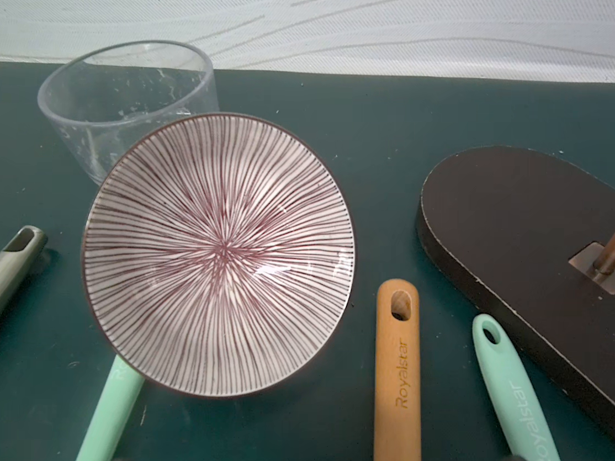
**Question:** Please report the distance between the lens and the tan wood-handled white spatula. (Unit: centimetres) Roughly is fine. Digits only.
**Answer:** 16

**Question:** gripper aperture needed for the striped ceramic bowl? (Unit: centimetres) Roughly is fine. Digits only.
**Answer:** 12

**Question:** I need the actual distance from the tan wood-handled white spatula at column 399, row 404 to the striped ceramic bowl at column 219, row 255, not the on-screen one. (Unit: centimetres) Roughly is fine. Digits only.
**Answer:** 10

